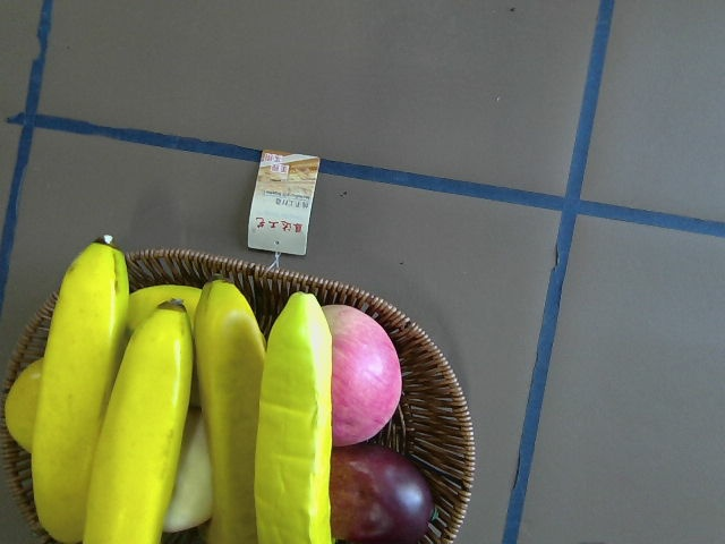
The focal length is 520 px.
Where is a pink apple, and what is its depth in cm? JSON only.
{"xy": [366, 365], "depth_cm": 29.2}
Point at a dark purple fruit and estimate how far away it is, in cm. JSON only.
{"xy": [381, 499], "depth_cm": 31.3}
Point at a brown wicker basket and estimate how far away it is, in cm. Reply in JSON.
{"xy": [432, 430], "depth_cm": 35.0}
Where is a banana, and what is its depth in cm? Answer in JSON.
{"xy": [84, 346], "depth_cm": 28.1}
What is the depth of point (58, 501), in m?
0.278
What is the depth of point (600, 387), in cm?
36.7
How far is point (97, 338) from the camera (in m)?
0.283
